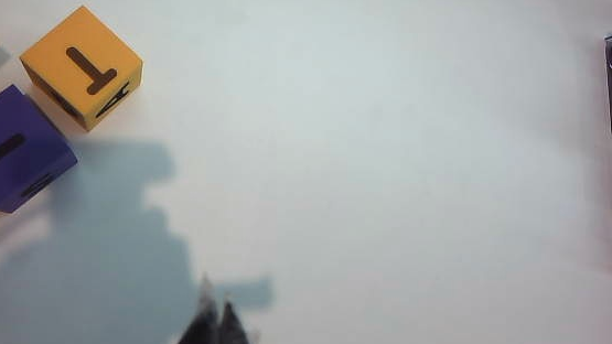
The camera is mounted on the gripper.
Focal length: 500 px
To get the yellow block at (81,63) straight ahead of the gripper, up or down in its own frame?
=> The gripper should go down.
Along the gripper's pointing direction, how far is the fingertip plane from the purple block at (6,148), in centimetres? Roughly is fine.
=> Roughly 17 cm.
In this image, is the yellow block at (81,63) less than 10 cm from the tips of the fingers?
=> no
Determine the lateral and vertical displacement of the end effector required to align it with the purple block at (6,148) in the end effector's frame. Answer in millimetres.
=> Move 139 mm left and 79 mm down.
